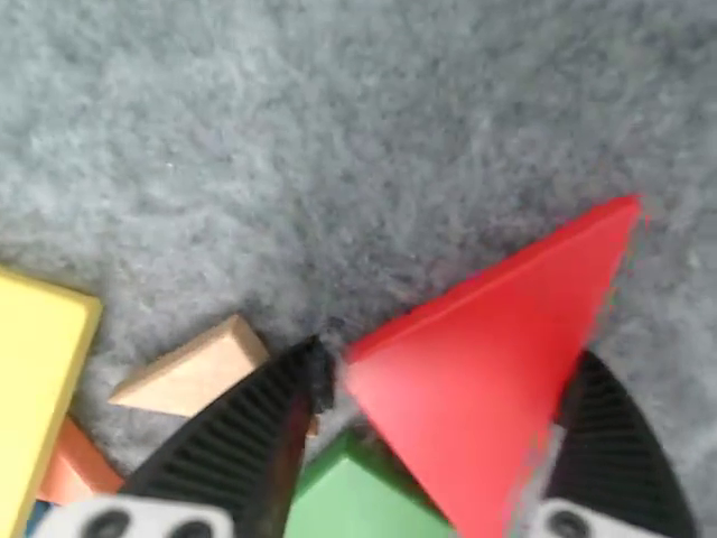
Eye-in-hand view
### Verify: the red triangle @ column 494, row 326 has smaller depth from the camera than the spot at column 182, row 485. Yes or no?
no

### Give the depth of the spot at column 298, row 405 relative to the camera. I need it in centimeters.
10.3 centimeters or so.

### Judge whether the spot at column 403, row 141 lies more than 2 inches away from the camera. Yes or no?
yes

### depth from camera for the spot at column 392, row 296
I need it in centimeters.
11.1 centimeters or so.

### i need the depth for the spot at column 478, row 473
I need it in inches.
It's about 4.8 inches away.

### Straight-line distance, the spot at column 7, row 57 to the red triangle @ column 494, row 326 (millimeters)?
Approximately 109 millimeters.

